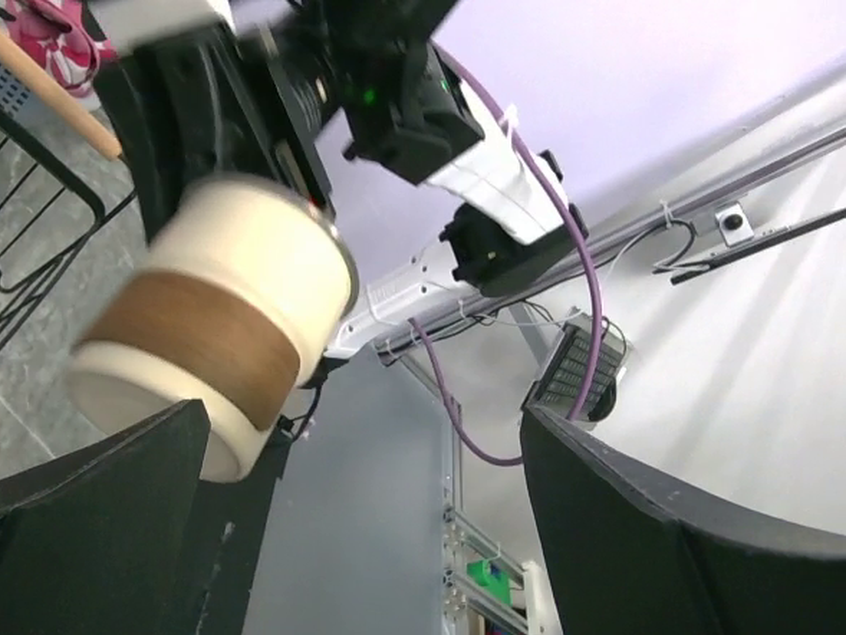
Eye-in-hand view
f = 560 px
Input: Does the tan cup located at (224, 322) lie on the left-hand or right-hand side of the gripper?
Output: left
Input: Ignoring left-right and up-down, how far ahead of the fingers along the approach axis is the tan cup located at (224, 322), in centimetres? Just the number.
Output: 2.9
